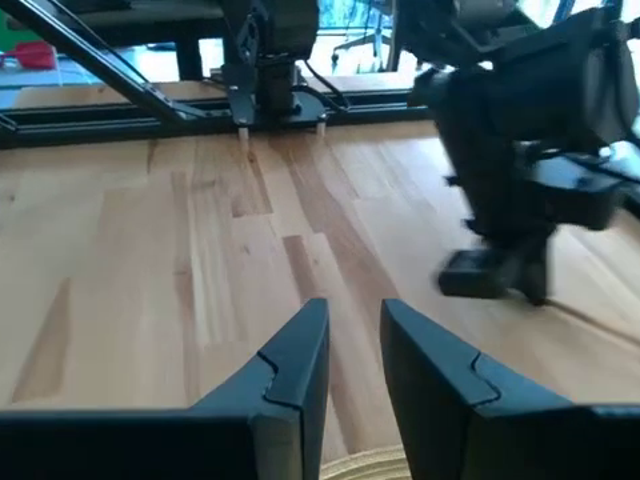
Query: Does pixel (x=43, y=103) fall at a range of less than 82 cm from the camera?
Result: Yes
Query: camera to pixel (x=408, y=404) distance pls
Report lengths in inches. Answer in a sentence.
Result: From the viewpoint of this photo, pixel (x=408, y=404) is 3.3 in away.
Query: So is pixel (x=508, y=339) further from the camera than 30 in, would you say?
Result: No
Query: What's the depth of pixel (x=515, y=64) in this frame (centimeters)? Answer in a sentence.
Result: In camera coordinates, pixel (x=515, y=64) has a depth of 27.2 cm.
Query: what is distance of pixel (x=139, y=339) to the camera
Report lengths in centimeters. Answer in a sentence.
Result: The estimated depth of pixel (x=139, y=339) from the camera is 33.4 cm.
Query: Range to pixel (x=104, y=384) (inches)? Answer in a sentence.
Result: Pixel (x=104, y=384) has a depth from the camera of 12.0 in.
